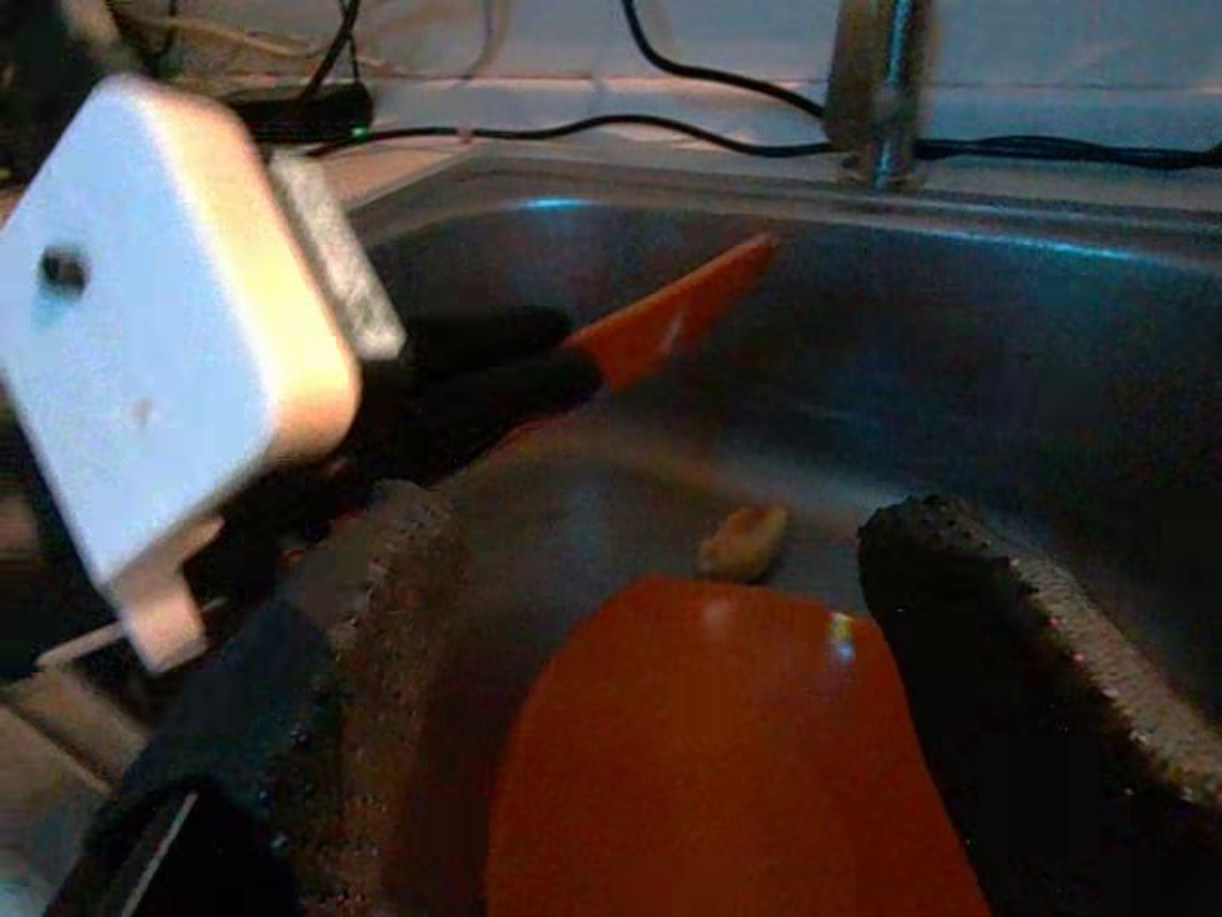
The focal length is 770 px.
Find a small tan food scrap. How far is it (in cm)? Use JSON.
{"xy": [739, 553], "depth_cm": 43.3}
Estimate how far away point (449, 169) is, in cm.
50.2
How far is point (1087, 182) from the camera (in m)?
0.38
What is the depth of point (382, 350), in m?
0.10
